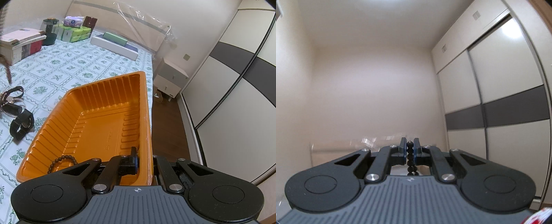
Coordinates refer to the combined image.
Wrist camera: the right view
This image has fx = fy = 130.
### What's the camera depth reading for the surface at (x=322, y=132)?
1.55 m

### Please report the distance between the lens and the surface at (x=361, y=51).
1.97 m

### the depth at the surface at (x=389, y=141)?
1.84 m

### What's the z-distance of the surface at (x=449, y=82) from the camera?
2.01 m

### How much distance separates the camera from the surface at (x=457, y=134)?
1.88 m

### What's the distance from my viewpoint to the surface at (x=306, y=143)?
1.40 m

